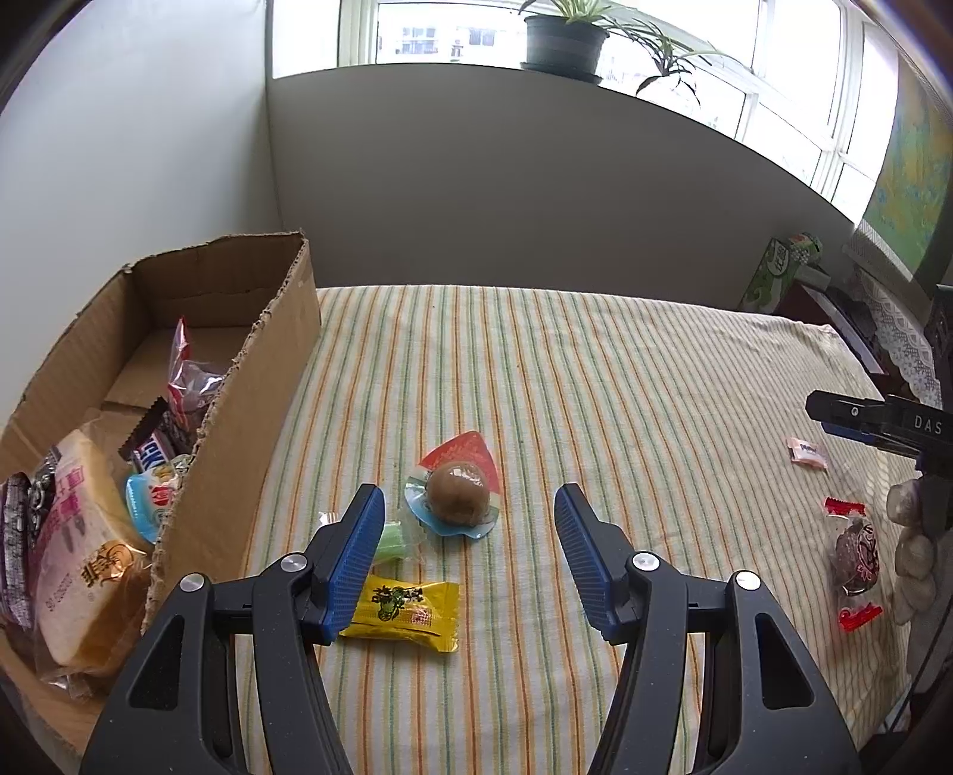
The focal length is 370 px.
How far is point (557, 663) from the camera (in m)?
0.106
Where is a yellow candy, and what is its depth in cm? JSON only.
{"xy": [392, 609], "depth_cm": 11.2}
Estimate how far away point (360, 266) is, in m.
0.657
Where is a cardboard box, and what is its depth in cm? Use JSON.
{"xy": [246, 297], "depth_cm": 19.8}
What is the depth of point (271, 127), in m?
0.425
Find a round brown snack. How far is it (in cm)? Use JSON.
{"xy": [458, 493], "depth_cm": 13.7}
